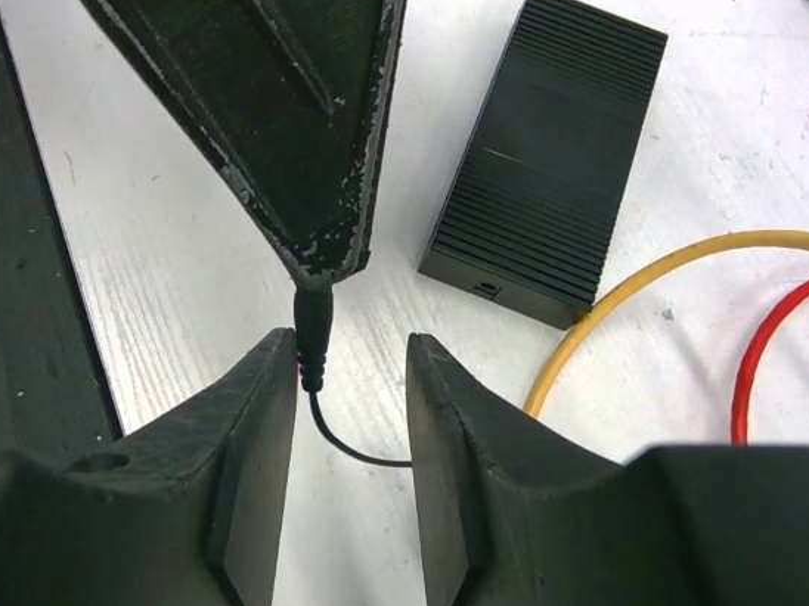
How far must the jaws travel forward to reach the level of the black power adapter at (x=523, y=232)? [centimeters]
About 8.8 centimeters.
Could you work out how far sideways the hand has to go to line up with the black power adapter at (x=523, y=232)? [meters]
Right by 0.065 meters.
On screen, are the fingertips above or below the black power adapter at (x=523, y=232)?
Below.
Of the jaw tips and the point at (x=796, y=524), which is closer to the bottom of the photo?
The point at (x=796, y=524).
